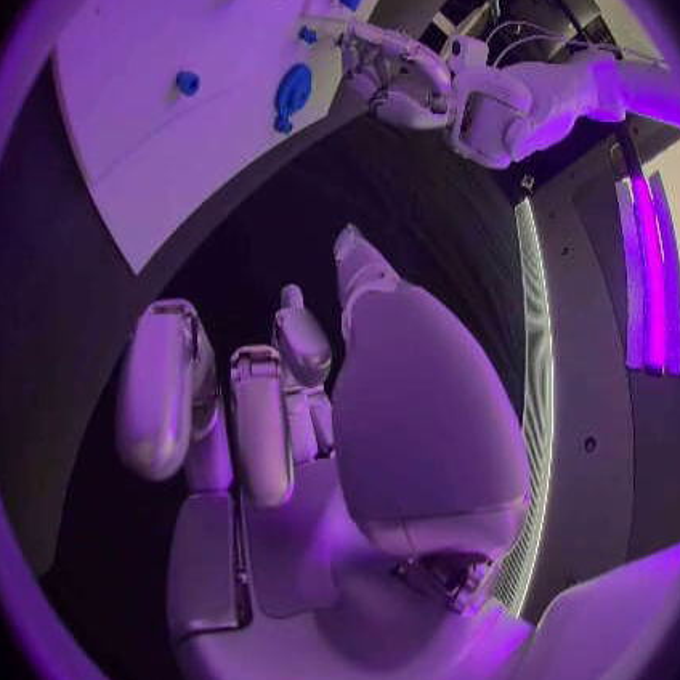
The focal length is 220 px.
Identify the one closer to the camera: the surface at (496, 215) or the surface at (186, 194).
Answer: the surface at (186, 194)
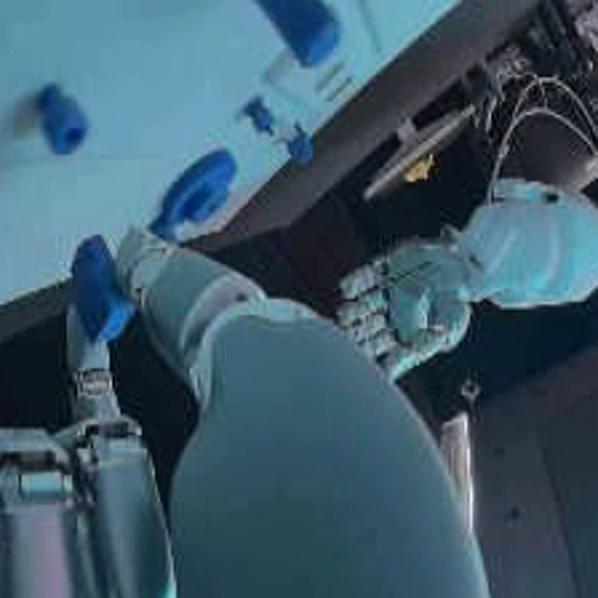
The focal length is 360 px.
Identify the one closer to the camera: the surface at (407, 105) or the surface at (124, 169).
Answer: the surface at (124, 169)
